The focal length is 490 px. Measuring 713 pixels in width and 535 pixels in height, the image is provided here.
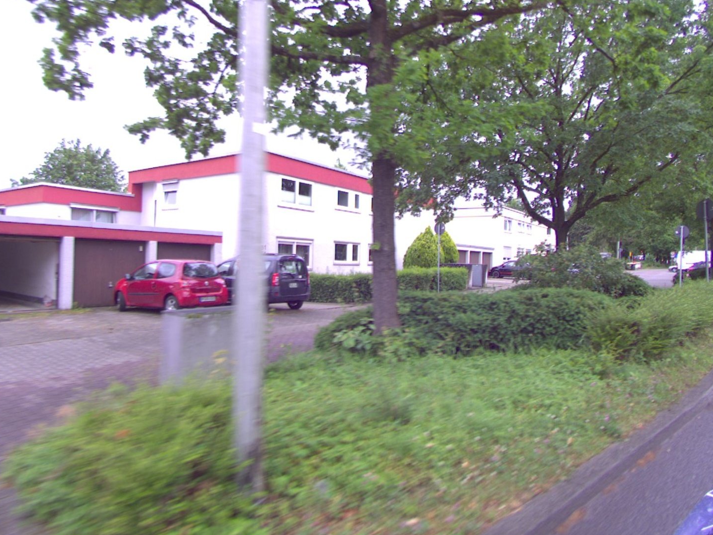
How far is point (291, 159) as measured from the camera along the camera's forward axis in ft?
70.4

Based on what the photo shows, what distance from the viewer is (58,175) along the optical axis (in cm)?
4524

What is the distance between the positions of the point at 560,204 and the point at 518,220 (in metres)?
31.5

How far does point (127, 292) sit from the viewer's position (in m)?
13.3

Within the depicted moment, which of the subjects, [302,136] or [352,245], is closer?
[302,136]

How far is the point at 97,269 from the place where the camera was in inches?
571

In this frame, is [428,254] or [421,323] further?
[428,254]

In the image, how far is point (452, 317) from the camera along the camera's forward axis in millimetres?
6588

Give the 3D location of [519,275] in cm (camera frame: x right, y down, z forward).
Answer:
(351, 17, 1087)

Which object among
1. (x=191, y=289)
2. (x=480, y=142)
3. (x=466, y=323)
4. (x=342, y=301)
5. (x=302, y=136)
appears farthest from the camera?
(x=191, y=289)

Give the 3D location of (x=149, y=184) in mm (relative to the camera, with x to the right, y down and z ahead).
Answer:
(-11069, -4245, 25496)

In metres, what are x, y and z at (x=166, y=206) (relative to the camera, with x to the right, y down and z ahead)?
(-9.36, -2.90, 23.70)

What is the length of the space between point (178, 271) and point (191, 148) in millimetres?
3362

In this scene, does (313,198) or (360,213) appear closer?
(313,198)

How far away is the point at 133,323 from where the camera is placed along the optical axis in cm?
1089

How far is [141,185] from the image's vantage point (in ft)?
84.9

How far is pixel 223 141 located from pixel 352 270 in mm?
15307

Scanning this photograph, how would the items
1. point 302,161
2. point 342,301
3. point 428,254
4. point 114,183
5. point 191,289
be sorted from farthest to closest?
point 114,183, point 428,254, point 302,161, point 191,289, point 342,301

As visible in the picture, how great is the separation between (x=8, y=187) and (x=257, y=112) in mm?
27632

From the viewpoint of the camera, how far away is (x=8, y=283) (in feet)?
52.5

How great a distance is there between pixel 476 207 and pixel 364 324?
4066 centimetres

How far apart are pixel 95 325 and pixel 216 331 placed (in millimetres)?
2619

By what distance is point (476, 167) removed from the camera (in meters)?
17.6
